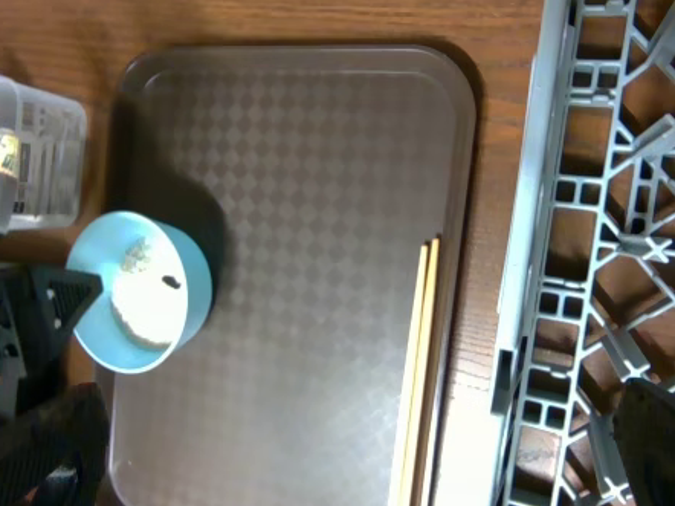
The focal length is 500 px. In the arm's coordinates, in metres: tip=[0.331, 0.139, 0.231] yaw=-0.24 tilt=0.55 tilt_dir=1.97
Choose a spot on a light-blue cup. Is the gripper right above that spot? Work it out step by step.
Light-blue cup: pixel (113, 234)
Going straight down, the gripper lands at: (494, 298)
Gap right in the image ≈ -0.287 m
Gap up in the image ≈ 0.042 m
Image right, in the arm's axes = (cos(yaw), sin(yaw)) = (cos(-0.24), sin(-0.24)) = (0.971, -0.238)
Image up, in the arm's axes = (-sin(yaw), cos(yaw)) = (0.238, 0.971)
Move = gap right × image right + gap up × image up = -0.287 × (0.971, -0.238) + 0.042 × (0.238, 0.971) = (-0.269, 0.109) m
Goal = tip + move = (0.331, 0.139) + (-0.269, 0.109) = (0.062, 0.248) m
Length of the move = √((-0.269)² + 0.109²) = 0.290 m
Lined up (within 0.02 m)? 0.290 ≥ 0.02, so no
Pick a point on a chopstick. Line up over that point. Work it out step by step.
Chopstick: pixel (405, 480)
Going straight down, the gripper lands at: (494, 298)
Gap right in the image ≈ -0.059 m
Gap up in the image ≈ -0.128 m
Image right, in the arm's axes = (cos(yaw), sin(yaw)) = (cos(-0.24), sin(-0.24)) = (0.971, -0.238)
Image up, in the arm's axes = (-sin(yaw), cos(yaw)) = (0.238, 0.971)
Move = gap right × image right + gap up × image up = -0.059 × (0.971, -0.238) + (-0.128) × (0.238, 0.971) = (-0.088, -0.110) m
Goal = tip + move = (0.331, 0.139) + (-0.088, -0.110) = (0.243, 0.029) m
Length of the move = √((-0.088)² + (-0.110)²) = 0.141 m
Lined up to begin with (within 0.02 m)? 0.141 ≥ 0.02, so no
